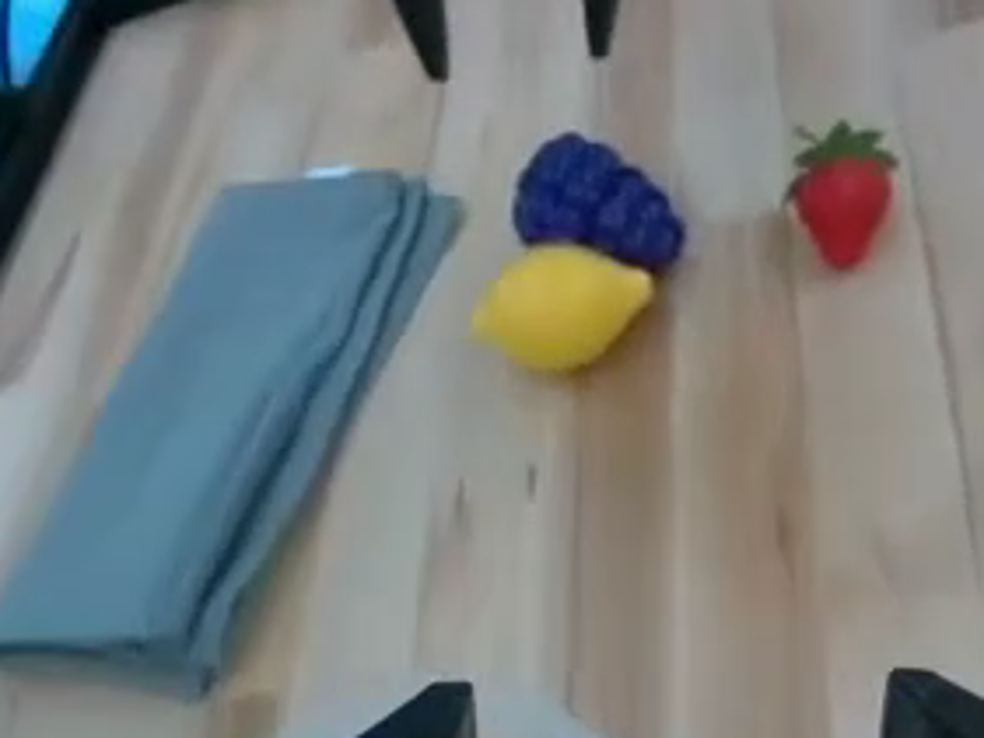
Would the test x < width / 2 evaluate to true for the grey-blue cloth near [281, 323]? -> Yes.
Does moving the red strawberry near [842, 190] to the image centre require increasing its x-coordinate? -> No.
